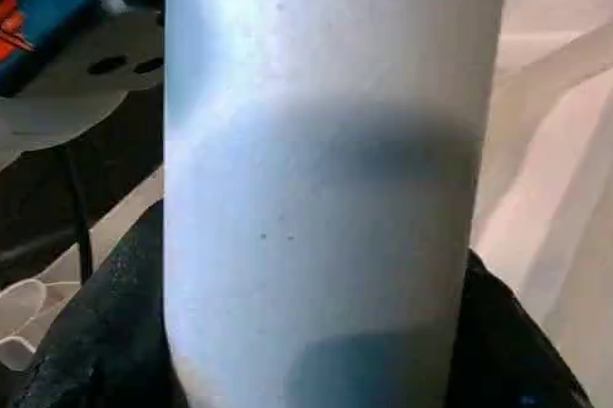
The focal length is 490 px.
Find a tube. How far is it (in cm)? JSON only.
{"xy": [332, 20], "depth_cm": 5.4}
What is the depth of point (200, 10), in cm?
6.0
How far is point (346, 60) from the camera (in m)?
0.055
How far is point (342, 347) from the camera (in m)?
0.062
